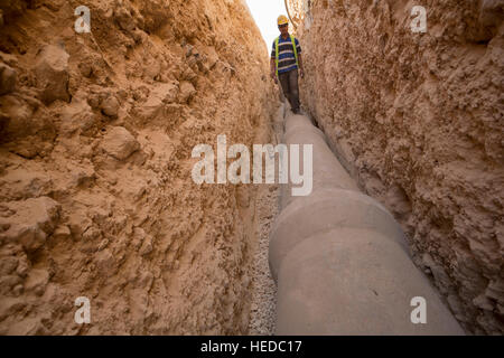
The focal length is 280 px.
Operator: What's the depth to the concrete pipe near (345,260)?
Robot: roughly 192.1 cm
